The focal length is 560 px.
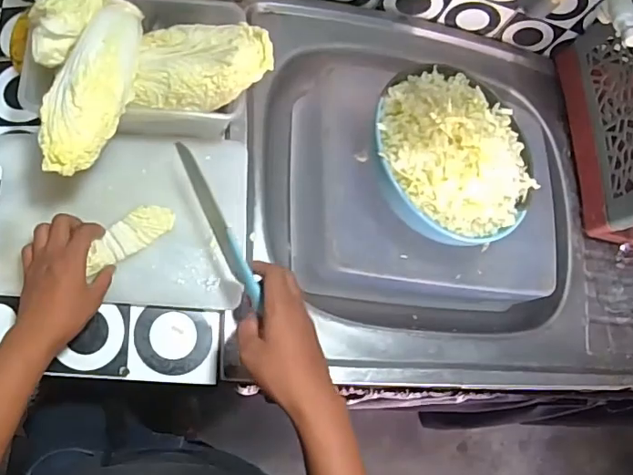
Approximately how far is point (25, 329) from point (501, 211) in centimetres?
50.9

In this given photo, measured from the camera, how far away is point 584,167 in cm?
78.2

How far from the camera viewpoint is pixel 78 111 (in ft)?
1.572

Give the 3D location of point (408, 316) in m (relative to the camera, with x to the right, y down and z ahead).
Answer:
(0.132, 0.106, 0.785)

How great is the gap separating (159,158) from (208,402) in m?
0.934

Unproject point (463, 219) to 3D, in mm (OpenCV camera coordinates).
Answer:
(159, -23, 588)

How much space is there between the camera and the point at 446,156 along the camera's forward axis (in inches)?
22.49

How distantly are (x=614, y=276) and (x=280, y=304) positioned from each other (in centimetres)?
60.9

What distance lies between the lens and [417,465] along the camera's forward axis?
1.499 meters

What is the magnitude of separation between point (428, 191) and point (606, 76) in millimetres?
412

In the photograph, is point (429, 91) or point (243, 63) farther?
point (429, 91)

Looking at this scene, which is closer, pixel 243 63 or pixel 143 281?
pixel 243 63

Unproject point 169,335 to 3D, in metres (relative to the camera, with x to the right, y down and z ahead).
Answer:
(-0.161, 0.108, 0.598)

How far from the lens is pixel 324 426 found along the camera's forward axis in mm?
458

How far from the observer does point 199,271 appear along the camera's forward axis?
1.979 feet

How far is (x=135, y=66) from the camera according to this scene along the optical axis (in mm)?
533

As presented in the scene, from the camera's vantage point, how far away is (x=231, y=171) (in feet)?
2.111

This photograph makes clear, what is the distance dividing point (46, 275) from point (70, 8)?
0.275 m

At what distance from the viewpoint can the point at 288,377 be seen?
47.1 centimetres

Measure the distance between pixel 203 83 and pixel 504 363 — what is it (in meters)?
0.502
